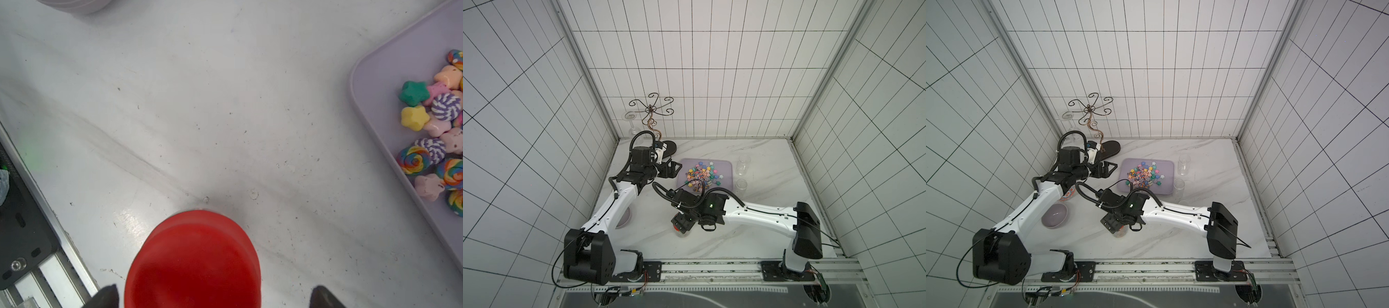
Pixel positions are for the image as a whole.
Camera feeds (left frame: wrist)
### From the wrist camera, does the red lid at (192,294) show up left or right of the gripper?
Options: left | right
left

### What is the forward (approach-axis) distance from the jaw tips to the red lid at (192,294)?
8 mm.

